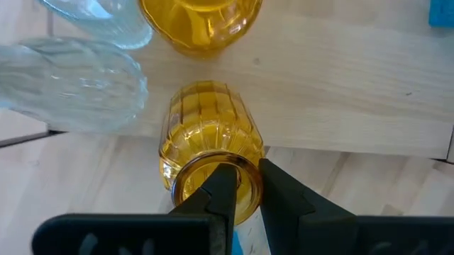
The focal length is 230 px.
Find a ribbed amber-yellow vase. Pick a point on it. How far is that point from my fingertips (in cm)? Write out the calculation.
Where the fingertips would meet: pixel (249, 169), depth ≈ 11.0 cm
Ribbed amber-yellow vase: pixel (205, 127), depth ≈ 10.1 cm
Ahead = object depth - fingertip depth = 10.1 - 11.0 = -0.9 cm
Right of the fingertips ≈ -2.0 cm
Down from the fingertips ≈ -2.0 cm
Total distance = √(ahead² + right² + down²) = √((-0.9)² + (-2.0)² + (-2.0)²) = 3.0 cm
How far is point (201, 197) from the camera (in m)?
0.067
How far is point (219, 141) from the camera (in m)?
0.099
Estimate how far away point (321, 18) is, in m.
0.215
